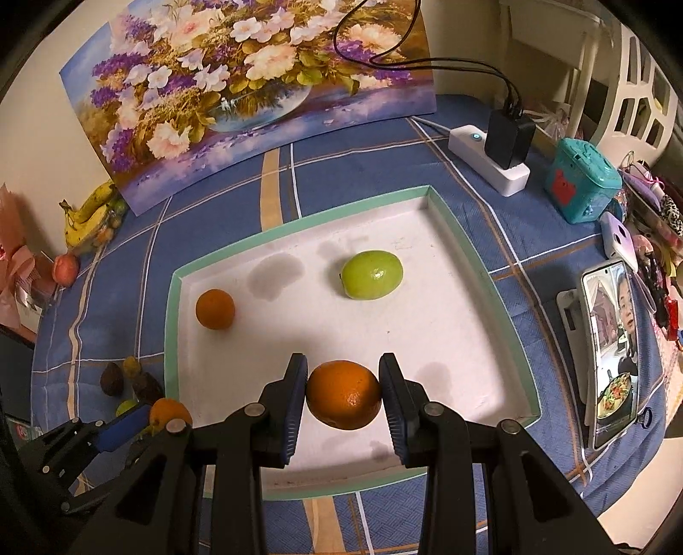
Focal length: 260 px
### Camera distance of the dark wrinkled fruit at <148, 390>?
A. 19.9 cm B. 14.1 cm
A. 19.9 cm

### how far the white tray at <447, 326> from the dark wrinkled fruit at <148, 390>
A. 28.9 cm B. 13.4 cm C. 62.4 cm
A. 28.9 cm

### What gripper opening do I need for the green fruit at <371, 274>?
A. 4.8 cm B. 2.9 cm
A. 4.8 cm

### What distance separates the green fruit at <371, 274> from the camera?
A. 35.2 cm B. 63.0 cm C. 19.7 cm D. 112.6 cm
C. 19.7 cm

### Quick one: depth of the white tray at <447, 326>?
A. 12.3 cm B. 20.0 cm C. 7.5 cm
B. 20.0 cm

